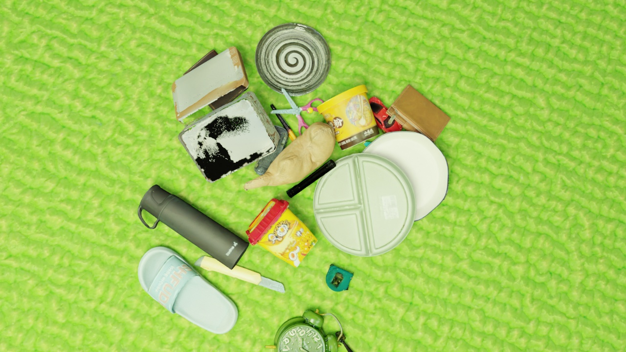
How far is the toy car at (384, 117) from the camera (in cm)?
104.8
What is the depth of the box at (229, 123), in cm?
96.2
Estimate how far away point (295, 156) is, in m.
0.920
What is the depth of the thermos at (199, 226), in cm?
97.1
